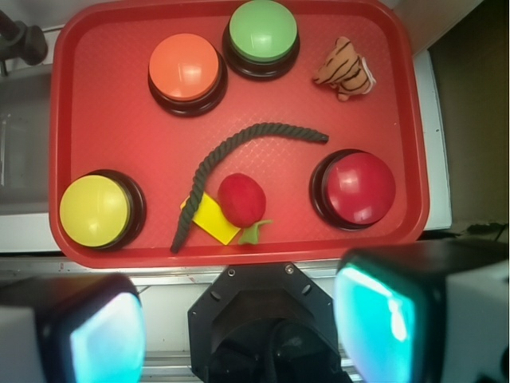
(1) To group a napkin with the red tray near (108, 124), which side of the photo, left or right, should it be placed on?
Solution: Left
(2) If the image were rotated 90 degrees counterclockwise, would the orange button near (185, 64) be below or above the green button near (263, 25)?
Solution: Below
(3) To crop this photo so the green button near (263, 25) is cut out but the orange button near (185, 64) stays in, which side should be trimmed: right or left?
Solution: Right
